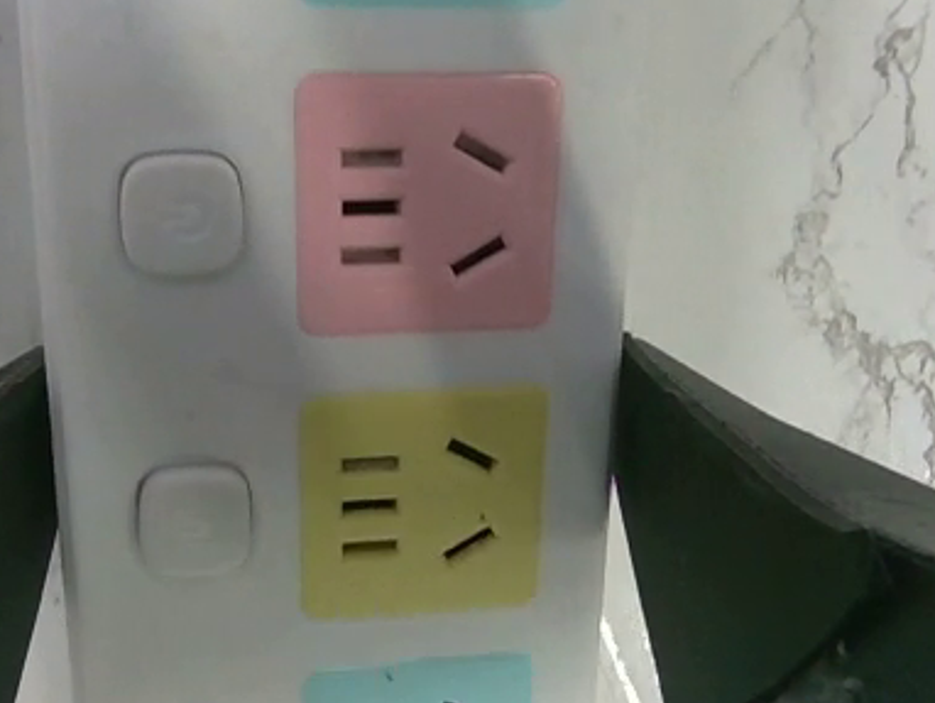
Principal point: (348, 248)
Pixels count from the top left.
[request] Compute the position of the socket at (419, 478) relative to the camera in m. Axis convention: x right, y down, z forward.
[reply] (0.009, 0.030, 0.127)
